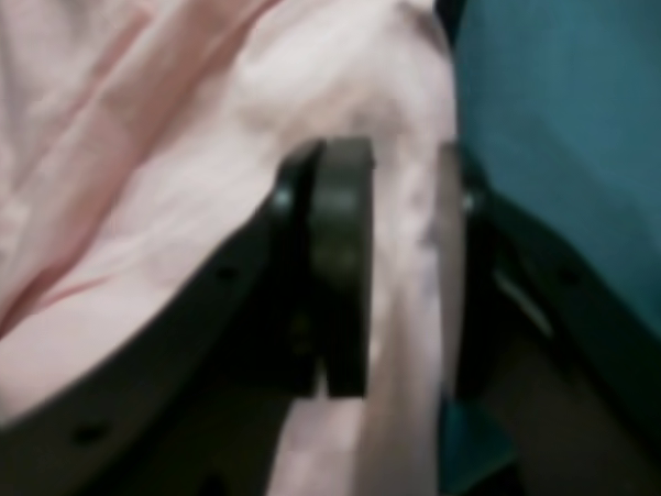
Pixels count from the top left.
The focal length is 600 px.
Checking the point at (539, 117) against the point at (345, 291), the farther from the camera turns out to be the point at (539, 117).
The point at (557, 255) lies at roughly 8.2 centimeters from the camera.
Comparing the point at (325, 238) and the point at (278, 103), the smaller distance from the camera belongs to the point at (325, 238).
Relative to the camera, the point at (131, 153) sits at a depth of 19.9 centimeters.
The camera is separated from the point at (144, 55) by 18.7 centimeters.
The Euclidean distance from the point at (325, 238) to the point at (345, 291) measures 0.9 centimeters.
